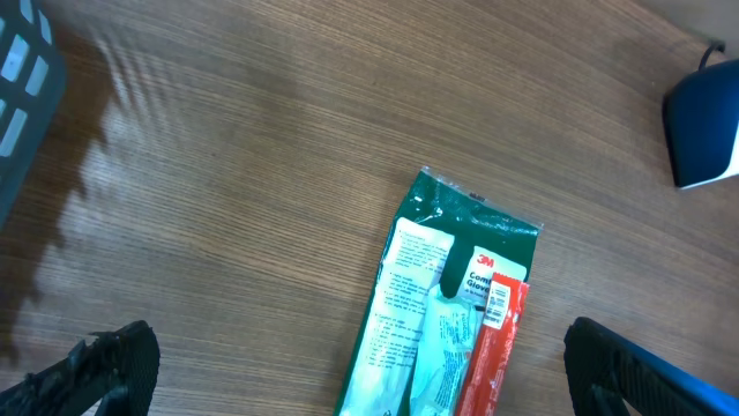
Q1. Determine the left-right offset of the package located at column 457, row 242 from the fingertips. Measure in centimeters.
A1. 7.3 right

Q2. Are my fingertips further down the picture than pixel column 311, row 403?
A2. no

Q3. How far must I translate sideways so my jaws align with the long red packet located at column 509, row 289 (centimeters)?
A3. 12.0 right

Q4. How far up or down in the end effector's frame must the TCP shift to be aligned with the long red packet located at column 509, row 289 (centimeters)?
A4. 13.2 down

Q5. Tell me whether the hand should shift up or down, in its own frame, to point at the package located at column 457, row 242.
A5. down

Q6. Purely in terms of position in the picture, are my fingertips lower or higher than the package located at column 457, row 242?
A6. lower

